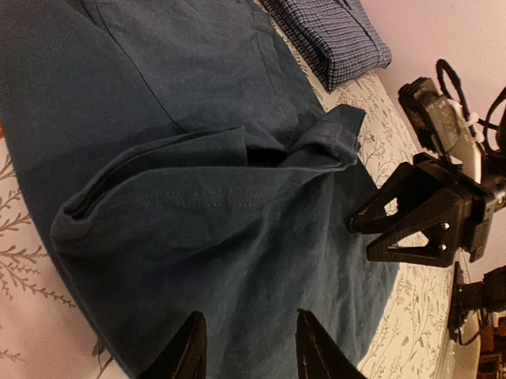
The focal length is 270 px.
The horizontal direction the dark navy T-shirt located at [198, 237] must move in the image to reach the checked shirt located at [332, 35] is right.
Judged by distance to the camera, the checked shirt located at [332, 35] versus the dark navy T-shirt located at [198, 237] is farther.
In image terms, the vertical direction the checked shirt located at [332, 35] must move to reach the dark navy T-shirt located at [198, 237] is down.
